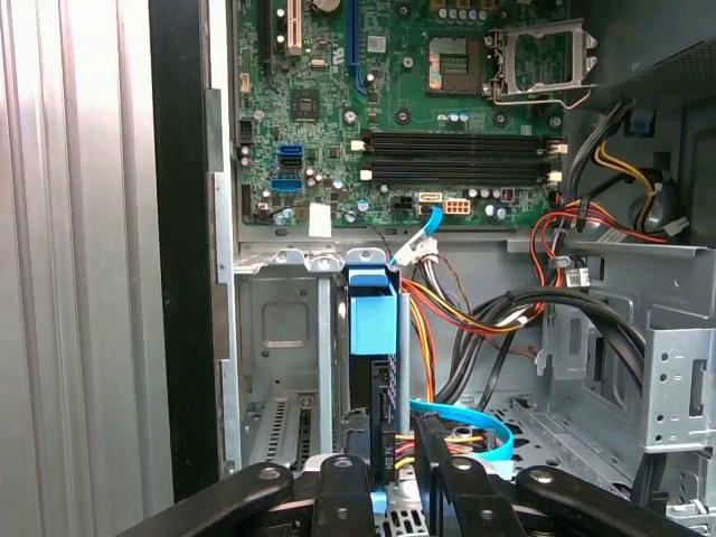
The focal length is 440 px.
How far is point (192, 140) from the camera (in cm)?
16.7
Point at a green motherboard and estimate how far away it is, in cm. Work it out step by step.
Pixel: (369, 120)
Opposite edges: (238, 114), (562, 114)
Span in pixels = 562 - 238 = 324 px
Physical span ~ 24.3 cm
Distance = focal length * physical span / span in pixels = 440 * 24.3 / 324 = 33.0 cm
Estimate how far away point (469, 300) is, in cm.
36.0
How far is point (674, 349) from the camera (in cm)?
20.7
